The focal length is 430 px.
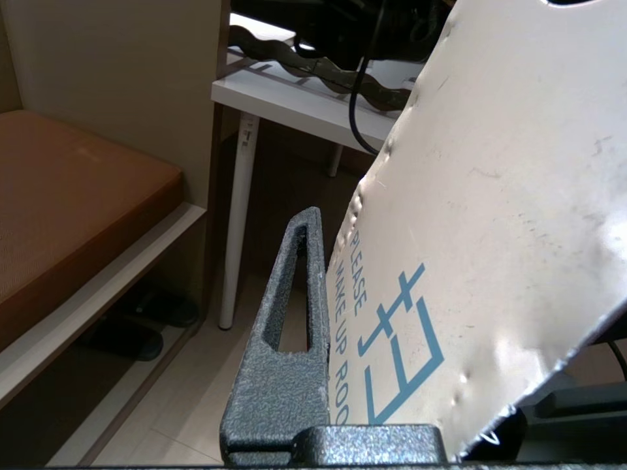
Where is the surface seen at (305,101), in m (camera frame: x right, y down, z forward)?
(-0.015, -0.252, 0.810)

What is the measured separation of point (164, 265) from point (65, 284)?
460mm

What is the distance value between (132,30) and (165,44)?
70mm

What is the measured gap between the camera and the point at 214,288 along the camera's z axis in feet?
4.091

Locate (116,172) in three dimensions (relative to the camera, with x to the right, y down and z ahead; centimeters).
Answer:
(-39.6, -12.5, 85.1)

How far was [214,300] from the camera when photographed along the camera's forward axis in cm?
126.9

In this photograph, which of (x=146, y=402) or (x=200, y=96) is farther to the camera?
(x=146, y=402)

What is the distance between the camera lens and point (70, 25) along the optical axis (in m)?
0.834

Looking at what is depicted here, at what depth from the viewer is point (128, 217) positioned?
2.565 ft

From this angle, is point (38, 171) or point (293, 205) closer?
point (38, 171)

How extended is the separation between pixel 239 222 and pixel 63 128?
0.443m

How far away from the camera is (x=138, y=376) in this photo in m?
1.000

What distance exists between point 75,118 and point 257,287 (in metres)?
0.717

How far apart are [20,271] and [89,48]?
1.615 feet

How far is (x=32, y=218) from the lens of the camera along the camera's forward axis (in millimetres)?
695

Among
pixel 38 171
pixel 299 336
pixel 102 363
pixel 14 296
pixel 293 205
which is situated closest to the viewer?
pixel 14 296

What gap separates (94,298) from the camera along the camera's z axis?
2.303ft

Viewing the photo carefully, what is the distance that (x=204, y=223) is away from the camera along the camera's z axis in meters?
1.007

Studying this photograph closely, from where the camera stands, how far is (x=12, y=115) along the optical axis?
0.944m

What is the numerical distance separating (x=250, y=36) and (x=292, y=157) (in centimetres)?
129.8

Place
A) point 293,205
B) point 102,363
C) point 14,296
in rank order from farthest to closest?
point 293,205, point 102,363, point 14,296

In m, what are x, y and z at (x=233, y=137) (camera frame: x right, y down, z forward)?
(-0.181, -0.220, 0.964)

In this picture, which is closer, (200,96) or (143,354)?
(200,96)
